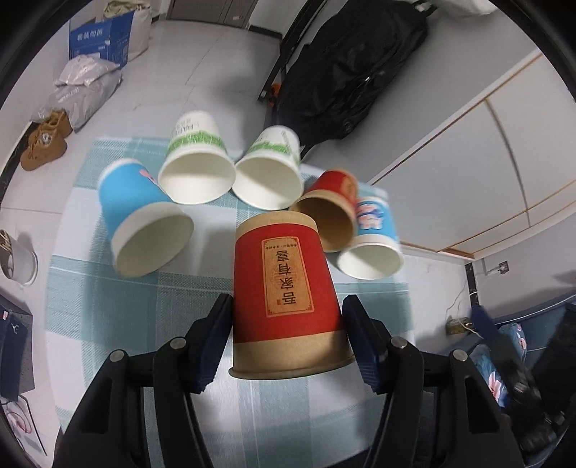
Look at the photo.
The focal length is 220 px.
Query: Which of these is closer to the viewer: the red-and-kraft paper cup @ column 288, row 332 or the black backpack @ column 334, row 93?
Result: red-and-kraft paper cup
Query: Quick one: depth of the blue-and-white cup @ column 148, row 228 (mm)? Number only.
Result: 125
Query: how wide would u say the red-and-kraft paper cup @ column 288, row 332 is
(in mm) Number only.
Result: 51
